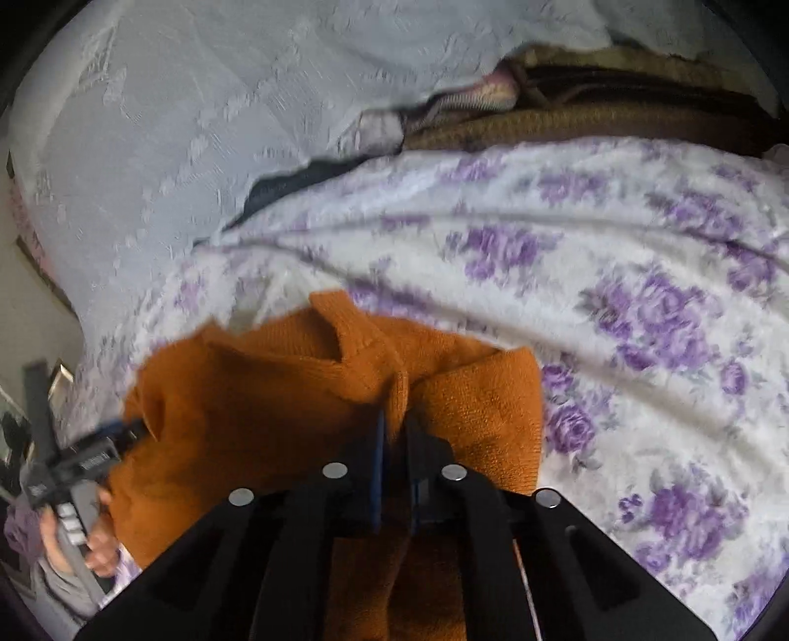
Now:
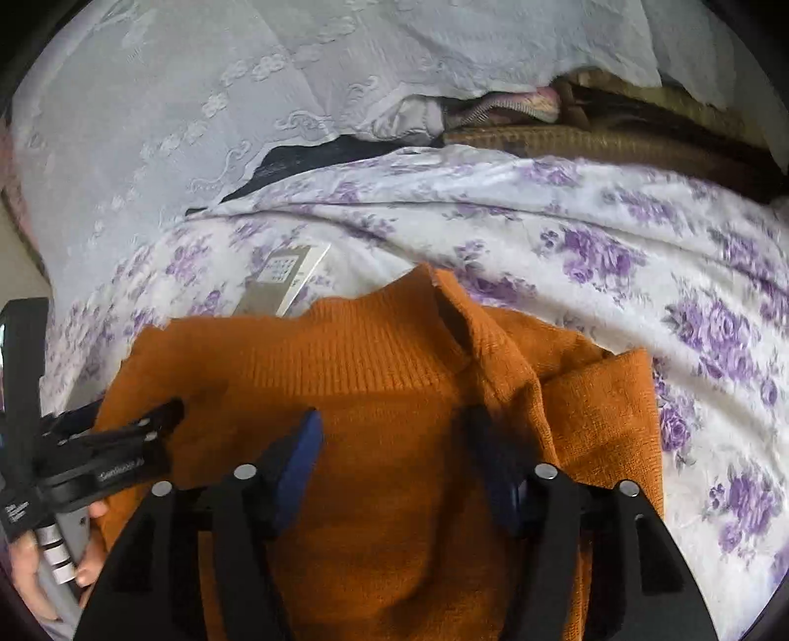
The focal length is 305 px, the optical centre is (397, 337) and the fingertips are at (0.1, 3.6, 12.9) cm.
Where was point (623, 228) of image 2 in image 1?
[534, 214]
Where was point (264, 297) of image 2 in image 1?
[243, 321]
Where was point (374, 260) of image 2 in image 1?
[314, 282]
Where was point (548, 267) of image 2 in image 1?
[450, 270]
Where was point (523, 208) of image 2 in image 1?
[434, 213]
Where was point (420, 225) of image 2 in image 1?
[346, 246]
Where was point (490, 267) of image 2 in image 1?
[395, 278]
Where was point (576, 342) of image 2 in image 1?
[454, 343]
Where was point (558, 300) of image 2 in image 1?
[450, 302]
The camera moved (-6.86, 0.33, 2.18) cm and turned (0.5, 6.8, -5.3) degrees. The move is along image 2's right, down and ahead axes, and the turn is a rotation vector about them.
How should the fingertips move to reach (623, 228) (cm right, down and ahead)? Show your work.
In image 1: (534, 214)
Lens distortion: too large to triangulate
Depth ≈ 13.3 cm
Right of the camera ≈ 13.2 cm
Down from the camera ≈ -6.4 cm
From the fingertips = (right, down, depth) − fingertips = (13.2, -6.4, 13.3) − (0.1, 3.6, 12.9) = (13.1, -10.0, 0.4) cm
If I closed now, would that point be between the fingertips? no
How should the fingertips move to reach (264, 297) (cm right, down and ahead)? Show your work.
In image 1: (243, 321)
Lens distortion: too large to triangulate
Depth ≈ 20.6 cm
Right of the camera ≈ -9.7 cm
Down from the camera ≈ -2.9 cm
From the fingertips = (right, down, depth) − fingertips = (-9.7, -2.9, 20.6) − (0.1, 3.6, 12.9) = (-9.8, -6.5, 7.7) cm
If I closed now, would that point be between the fingertips? no
